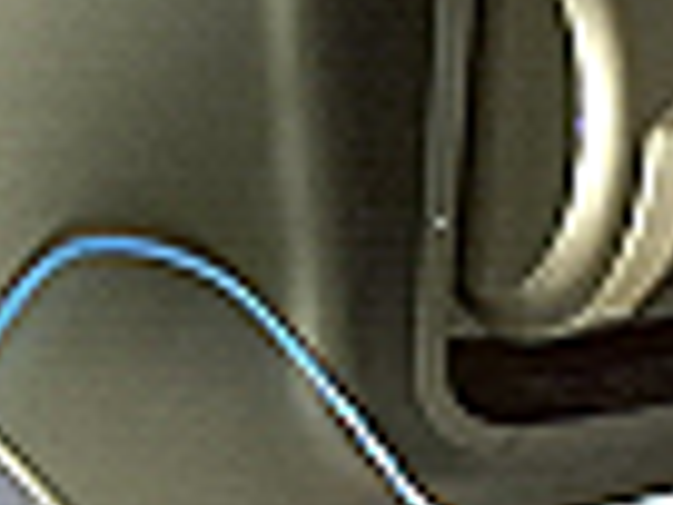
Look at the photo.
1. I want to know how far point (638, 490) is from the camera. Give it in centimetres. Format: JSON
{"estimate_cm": 35.0}
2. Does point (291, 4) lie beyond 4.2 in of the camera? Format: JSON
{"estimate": true}
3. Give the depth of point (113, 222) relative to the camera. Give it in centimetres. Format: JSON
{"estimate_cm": 25.3}
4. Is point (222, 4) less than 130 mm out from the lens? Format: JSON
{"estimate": false}
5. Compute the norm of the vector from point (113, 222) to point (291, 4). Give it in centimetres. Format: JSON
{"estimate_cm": 8.0}
